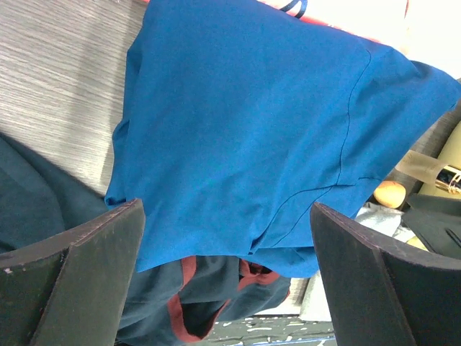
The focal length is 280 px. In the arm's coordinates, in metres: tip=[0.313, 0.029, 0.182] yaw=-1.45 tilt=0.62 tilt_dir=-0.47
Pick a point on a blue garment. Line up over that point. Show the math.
Blue garment: pixel (261, 113)
Spot straight below the gripper: (195, 168)
Gap right in the picture ≈ 0.056 m
Gap up in the picture ≈ 0.035 m
Picture right, in the arm's axes = (cos(yaw), sin(yaw)) = (cos(-1.45), sin(-1.45)) = (0.121, -0.993)
Picture up, in the arm's axes = (-sin(yaw), cos(yaw)) = (0.993, 0.121)
Move = gap right × picture right + gap up × picture up = 0.056 × (0.121, -0.993) + 0.035 × (0.993, 0.121) = (0.042, -0.051) m
Target = tip + move = (0.313, 0.029) + (0.042, -0.051) = (0.355, -0.022) m
Distance to move = √(0.042² + (-0.051)²) = 0.066 m
Lined up to begin with (within 0.02 m)? 0.066 ≥ 0.02, so no
